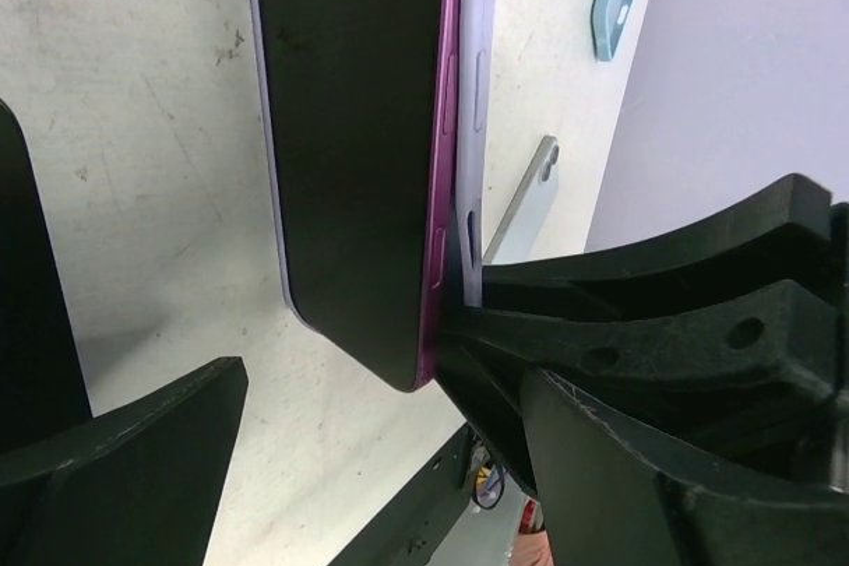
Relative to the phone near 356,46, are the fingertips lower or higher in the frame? The fingertips are lower in the frame.
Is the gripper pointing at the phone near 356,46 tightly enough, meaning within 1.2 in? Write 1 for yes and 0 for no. 0
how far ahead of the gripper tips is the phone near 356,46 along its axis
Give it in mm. Something like 56 mm.
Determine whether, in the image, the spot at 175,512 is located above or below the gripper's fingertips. In the image, the spot at 175,512 is below the gripper's fingertips.
